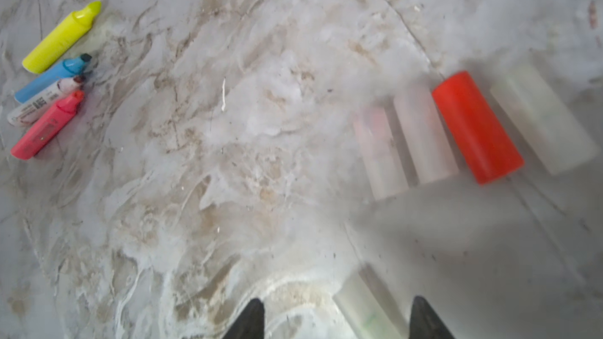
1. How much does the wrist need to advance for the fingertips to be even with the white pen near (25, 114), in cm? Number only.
18.9
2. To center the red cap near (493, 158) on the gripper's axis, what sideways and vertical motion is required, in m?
right: 0.053, up: 0.042
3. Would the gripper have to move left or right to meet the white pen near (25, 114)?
left
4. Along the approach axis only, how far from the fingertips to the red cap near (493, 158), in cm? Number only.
2.5
